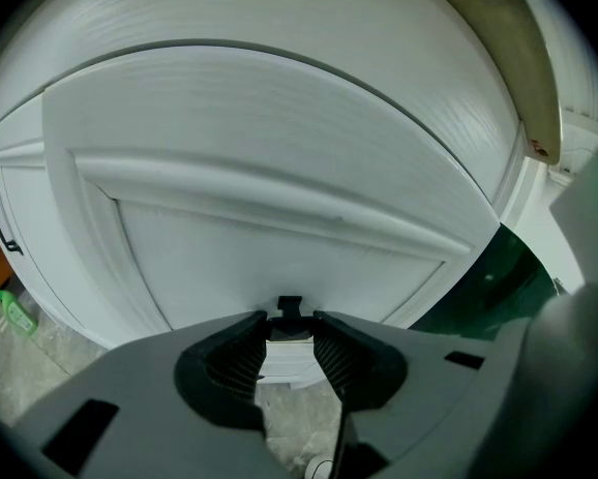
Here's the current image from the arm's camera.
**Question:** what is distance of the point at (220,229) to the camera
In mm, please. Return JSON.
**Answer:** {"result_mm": 67}

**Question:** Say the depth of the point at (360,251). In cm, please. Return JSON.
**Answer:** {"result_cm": 9}

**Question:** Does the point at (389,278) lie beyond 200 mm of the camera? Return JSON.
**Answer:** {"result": false}

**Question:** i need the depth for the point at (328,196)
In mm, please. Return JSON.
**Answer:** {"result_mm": 63}

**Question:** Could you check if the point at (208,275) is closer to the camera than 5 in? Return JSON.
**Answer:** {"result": true}

